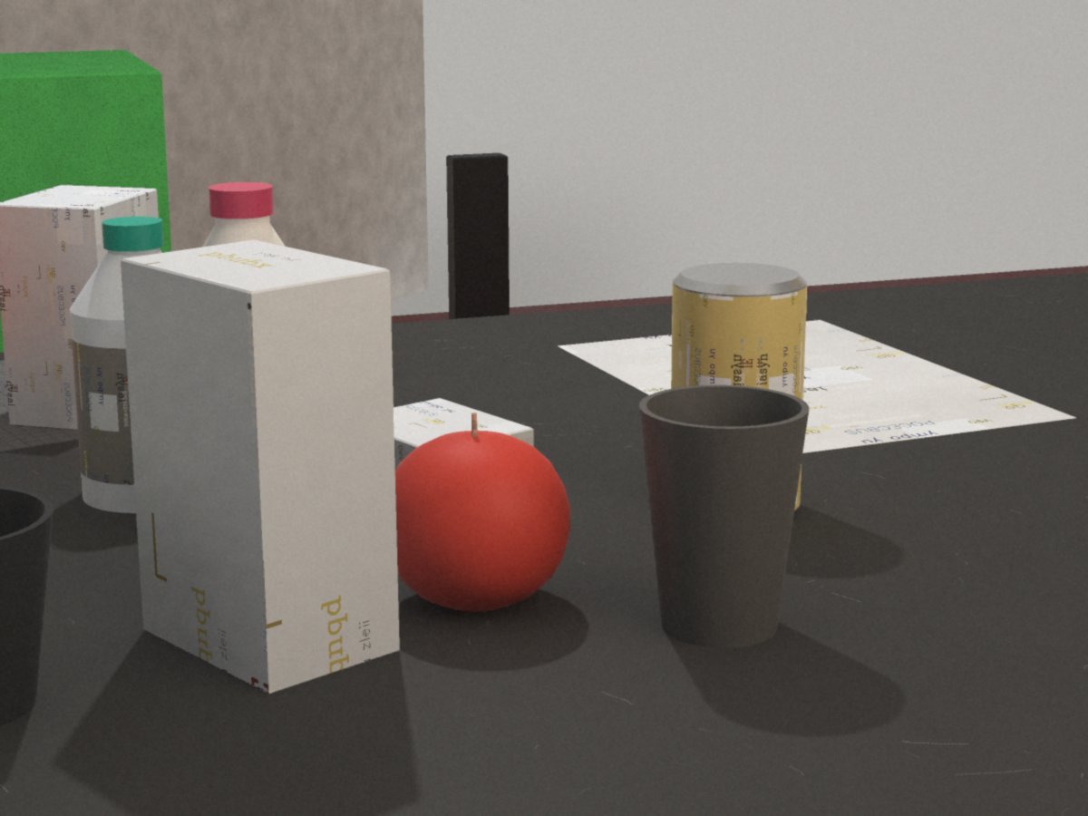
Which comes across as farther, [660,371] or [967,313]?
[967,313]

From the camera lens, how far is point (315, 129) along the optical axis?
5605 mm

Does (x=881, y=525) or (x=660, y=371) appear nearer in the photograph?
(x=881, y=525)

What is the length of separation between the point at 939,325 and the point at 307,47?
4365 millimetres

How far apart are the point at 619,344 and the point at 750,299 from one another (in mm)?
420

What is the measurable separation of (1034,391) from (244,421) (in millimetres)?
636

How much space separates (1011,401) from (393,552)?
53.4cm

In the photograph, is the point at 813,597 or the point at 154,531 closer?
the point at 154,531

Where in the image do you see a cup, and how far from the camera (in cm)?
(722, 507), 76.8 cm

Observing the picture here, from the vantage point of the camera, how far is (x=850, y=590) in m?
0.856

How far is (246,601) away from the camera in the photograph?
74.6 centimetres

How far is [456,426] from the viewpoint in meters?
1.019

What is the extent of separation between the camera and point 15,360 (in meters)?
1.116

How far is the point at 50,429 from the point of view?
1121mm

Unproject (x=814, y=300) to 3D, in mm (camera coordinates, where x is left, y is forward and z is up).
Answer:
(-209, 1470, 83)

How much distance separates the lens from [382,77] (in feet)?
19.352

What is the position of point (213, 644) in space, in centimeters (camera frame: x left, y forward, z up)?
(13.4, 77.1, -9.6)

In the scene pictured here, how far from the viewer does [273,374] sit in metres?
0.718
